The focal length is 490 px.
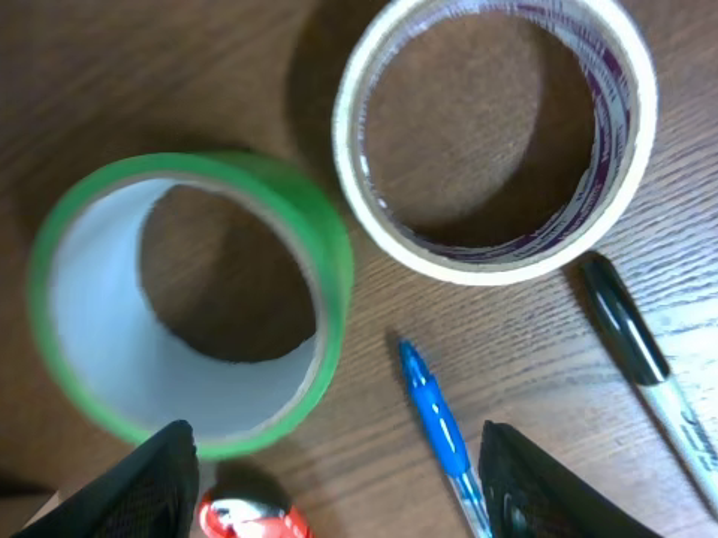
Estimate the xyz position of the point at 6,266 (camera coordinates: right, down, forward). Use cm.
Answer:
(-13.8, -0.1, 18.4)

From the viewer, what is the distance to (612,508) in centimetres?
6.3

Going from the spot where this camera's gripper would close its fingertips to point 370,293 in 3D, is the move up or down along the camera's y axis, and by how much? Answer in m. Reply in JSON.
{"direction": "up", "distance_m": 0.025}

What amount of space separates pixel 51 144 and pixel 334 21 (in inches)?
4.34

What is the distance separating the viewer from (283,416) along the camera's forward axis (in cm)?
13.9

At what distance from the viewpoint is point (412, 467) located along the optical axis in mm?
198

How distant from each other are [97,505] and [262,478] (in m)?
0.15

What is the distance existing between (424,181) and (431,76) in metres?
0.03

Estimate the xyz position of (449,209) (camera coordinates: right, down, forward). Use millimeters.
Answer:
(31, -21, 170)

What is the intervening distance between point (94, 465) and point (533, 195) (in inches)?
8.28

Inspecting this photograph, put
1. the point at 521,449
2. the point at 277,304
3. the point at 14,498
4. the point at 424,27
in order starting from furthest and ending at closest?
the point at 14,498, the point at 277,304, the point at 424,27, the point at 521,449

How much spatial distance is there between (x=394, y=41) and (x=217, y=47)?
0.06m

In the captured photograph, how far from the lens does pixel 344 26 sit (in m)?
0.16

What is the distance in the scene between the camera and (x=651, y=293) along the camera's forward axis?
0.573 feet

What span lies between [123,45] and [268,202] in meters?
0.09

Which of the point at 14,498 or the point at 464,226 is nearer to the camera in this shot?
the point at 464,226

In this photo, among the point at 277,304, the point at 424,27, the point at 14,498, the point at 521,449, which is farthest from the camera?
the point at 14,498

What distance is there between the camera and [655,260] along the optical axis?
0.17 m

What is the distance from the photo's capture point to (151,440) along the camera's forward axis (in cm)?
8.1

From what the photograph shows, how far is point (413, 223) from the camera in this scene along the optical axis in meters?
0.17

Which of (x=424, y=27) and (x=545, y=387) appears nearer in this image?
(x=424, y=27)

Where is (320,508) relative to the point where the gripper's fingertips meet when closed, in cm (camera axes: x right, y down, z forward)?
(-1.3, 6.8, 11.1)

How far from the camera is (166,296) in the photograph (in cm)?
18.4

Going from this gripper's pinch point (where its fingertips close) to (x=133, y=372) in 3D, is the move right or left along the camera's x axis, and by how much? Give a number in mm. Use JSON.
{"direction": "left", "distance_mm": 70}

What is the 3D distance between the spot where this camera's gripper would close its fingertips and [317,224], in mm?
62

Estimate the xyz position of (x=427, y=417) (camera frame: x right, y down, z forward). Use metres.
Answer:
(0.025, 0.055, 0.182)

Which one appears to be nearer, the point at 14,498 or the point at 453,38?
the point at 453,38
